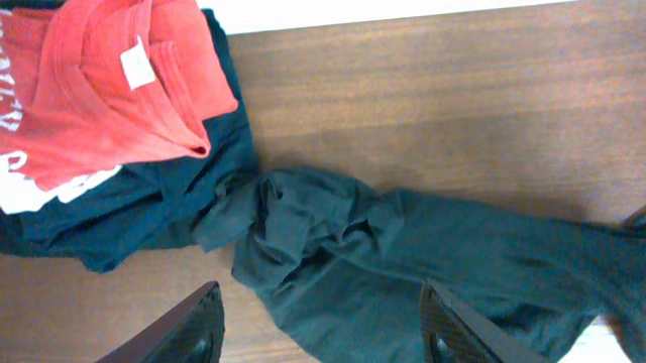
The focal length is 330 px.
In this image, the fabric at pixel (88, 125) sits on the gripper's left.
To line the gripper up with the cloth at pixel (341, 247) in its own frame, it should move 0.020 m right and 0.154 m down.
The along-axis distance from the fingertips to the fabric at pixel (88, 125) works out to 0.217 m.
